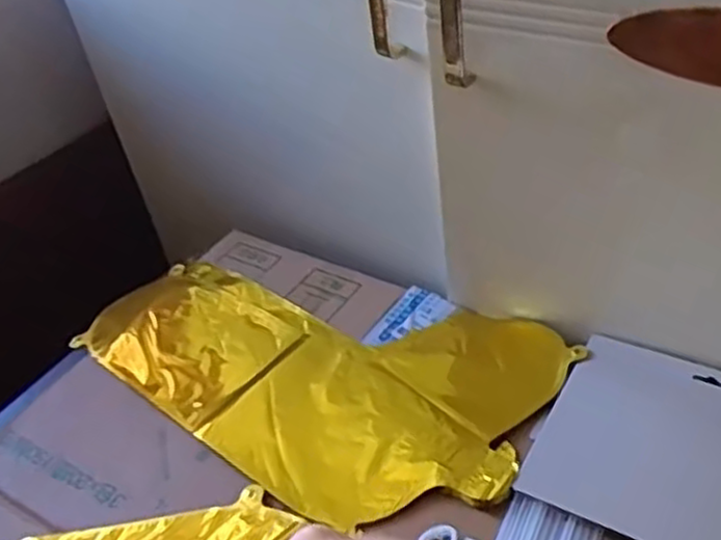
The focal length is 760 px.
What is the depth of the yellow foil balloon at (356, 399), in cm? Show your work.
Endpoints: (73, 341), (524, 421)
True size ≈ 38.7 cm
Apparent size = sqrt((524 - 73)^2 + (421 - 341)^2) = 458 px
Depth = focal length * true size / apparent size = 760 * 38.7 / 458 = 64.2 cm
